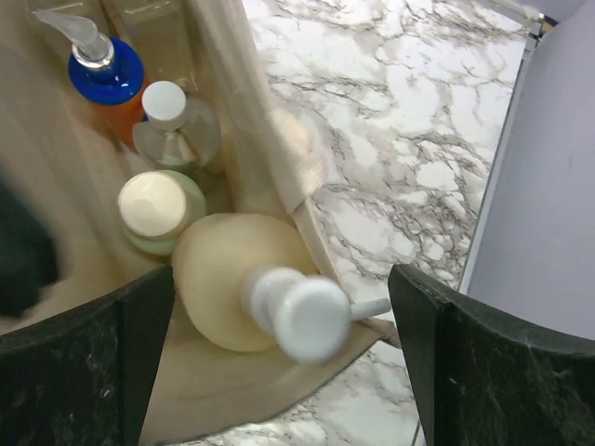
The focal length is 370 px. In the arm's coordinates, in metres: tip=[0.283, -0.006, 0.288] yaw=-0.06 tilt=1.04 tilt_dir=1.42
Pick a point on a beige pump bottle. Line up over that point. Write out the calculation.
Beige pump bottle: at (253, 293)
Going straight down, the gripper lands at: (282, 269)
Offset right in the picture: about -0.011 m
Offset up in the picture: about -0.010 m
Picture right, in the arm's axes = (cos(yaw), sin(yaw)) = (cos(-0.06), sin(-0.06)) = (0.998, -0.060)
Picture up, in the arm's axes = (-sin(yaw), cos(yaw)) = (0.060, 0.998)
Move = offset right * picture right + offset up * picture up = -0.011 * (0.998, -0.060) + (-0.010) * (0.060, 0.998) = (-0.012, -0.009) m
New position = tip + move = (0.283, -0.006) + (-0.012, -0.009) = (0.271, -0.015) m
Length of the move = sqrt((-0.012)^2 + (-0.009)^2) = 0.015 m
Lined up already (within 0.02 m)? 0.015 < 0.02, so yes
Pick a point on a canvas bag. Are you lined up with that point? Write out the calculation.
Canvas bag: at (44, 130)
Going straight down, the gripper lands at: (282, 269)
Offset right in the picture: about -0.177 m
Offset up in the picture: about 0.119 m
Picture right, in the arm's axes = (cos(yaw), sin(yaw)) = (cos(-0.06), sin(-0.06)) = (0.998, -0.060)
Picture up, in the arm's axes = (-sin(yaw), cos(yaw)) = (0.060, 0.998)
Move = offset right * picture right + offset up * picture up = -0.177 * (0.998, -0.060) + 0.119 * (0.060, 0.998) = (-0.170, 0.129) m
New position = tip + move = (0.283, -0.006) + (-0.170, 0.129) = (0.113, 0.123) m
Length of the move = sqrt((-0.170)^2 + 0.129^2) = 0.213 m
Lined up (within 0.02 m)? 0.213 >= 0.02, so no
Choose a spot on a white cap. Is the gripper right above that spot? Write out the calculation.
White cap: at (164, 98)
Going straight down, the gripper lands at: (282, 269)
Offset right in the picture: about -0.072 m
Offset up in the picture: about 0.123 m
Picture right, in the arm's axes = (cos(yaw), sin(yaw)) = (cos(-0.06), sin(-0.06)) = (0.998, -0.060)
Picture up, in the arm's axes = (-sin(yaw), cos(yaw)) = (0.060, 0.998)
Move = offset right * picture right + offset up * picture up = -0.072 * (0.998, -0.060) + 0.123 * (0.060, 0.998) = (-0.064, 0.127) m
New position = tip + move = (0.283, -0.006) + (-0.064, 0.127) = (0.219, 0.121) m
Length of the move = sqrt((-0.064)^2 + 0.127^2) = 0.142 m
Lined up (within 0.02 m)? 0.142 >= 0.02, so no
